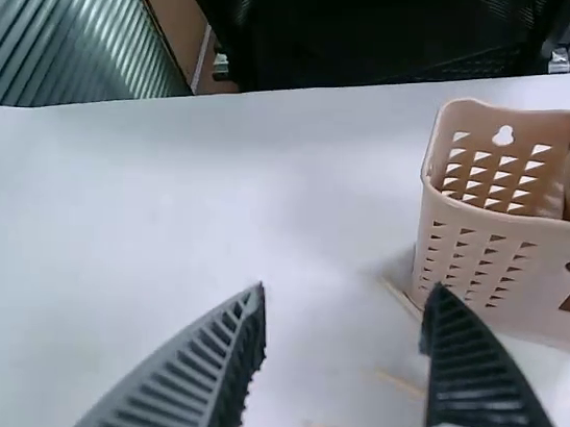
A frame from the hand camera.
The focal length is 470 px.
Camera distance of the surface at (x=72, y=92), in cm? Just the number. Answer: 85.1
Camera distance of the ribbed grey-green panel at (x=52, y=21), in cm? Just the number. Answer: 79.5
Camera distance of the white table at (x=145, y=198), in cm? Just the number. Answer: 47.6
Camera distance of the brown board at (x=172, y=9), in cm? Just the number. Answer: 106.2
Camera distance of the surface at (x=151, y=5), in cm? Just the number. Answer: 101.0
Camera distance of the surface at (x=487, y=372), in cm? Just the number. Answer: 9.4
